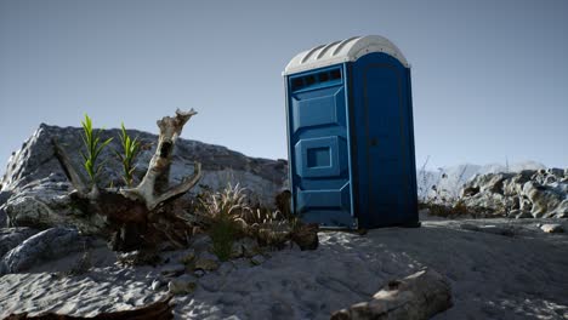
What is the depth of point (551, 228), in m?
6.600
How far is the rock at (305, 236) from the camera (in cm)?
475.4
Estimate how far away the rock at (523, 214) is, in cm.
906.6
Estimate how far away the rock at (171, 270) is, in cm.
428.9
